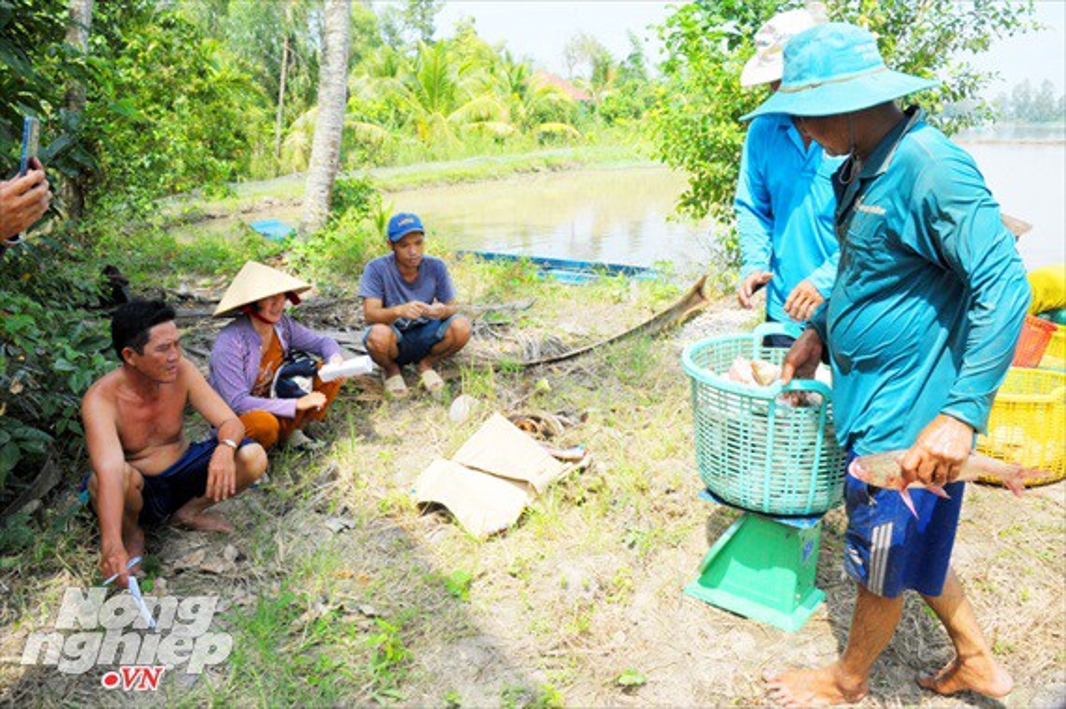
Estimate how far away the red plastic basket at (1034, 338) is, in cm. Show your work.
Edges: (1042, 318), (1025, 367)
Physical span ≈ 29.8 cm
Span in the image = sqrt((1042 - 1025)^2 + (367 - 318)^2) = 52 px
Focal length ≈ 780 px
Depth = focal length * physical span / span in the image = 780 * 29.8 / 52 = 447.0 cm
